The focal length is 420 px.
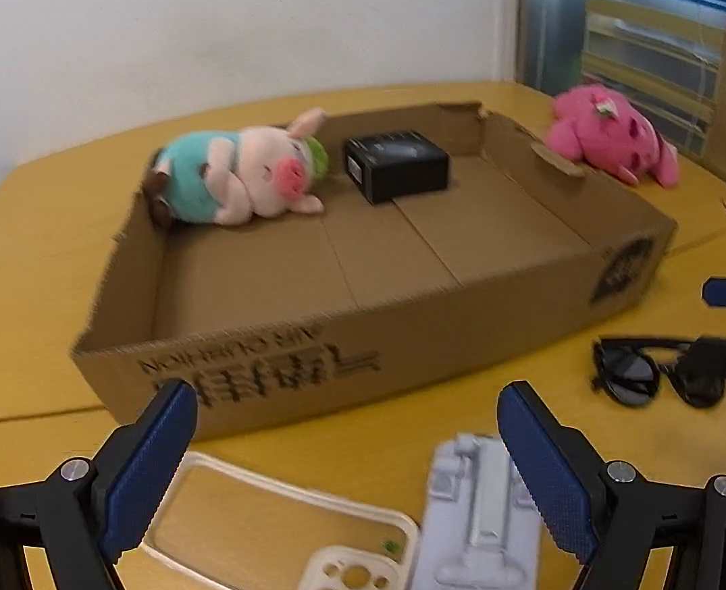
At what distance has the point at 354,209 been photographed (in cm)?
44.9

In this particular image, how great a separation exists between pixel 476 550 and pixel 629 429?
0.14 meters

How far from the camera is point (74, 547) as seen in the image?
4.6 cm

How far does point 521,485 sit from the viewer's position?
0.20 metres

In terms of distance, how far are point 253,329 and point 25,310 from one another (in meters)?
0.34

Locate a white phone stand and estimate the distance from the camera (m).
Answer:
(477, 538), 0.186 m

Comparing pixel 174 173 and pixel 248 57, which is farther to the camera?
pixel 248 57

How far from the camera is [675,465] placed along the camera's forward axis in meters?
0.21

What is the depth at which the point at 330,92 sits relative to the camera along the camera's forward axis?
0.93m

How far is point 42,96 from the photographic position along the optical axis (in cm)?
67.5

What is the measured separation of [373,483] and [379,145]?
381 mm

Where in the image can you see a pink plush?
(616, 133)

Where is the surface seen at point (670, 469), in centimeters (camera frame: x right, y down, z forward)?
(21.1, 12.3, 20.8)

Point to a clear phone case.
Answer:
[278,545]

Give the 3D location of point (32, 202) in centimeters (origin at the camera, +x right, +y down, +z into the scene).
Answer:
(-58.5, -15.4, 55.0)

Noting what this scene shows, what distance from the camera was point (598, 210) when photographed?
370 mm

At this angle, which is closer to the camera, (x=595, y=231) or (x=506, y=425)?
(x=506, y=425)

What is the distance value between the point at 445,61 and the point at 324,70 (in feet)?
1.11

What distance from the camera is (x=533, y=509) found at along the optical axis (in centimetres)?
18.9

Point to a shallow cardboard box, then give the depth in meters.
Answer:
[352,335], 0.221 meters

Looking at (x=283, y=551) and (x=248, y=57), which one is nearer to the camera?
(x=283, y=551)

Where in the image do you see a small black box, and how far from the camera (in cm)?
(396, 167), 43.5 cm
